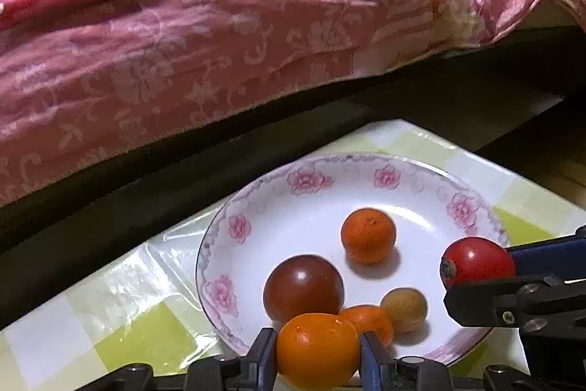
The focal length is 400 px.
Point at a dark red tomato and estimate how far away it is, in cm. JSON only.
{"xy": [470, 258], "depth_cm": 15.7}
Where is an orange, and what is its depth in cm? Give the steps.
Location: (316, 347)
Edges: (318, 313), (318, 390)
Apparent size = 390 - 313 = 77 px
True size ≈ 2.7 cm
Depth = focal length * true size / apparent size = 400 * 2.7 / 77 = 14.0 cm
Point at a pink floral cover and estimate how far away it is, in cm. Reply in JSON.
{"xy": [48, 60], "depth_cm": 20.0}
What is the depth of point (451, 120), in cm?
47.0
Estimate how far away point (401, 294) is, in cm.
20.2
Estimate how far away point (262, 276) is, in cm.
24.4
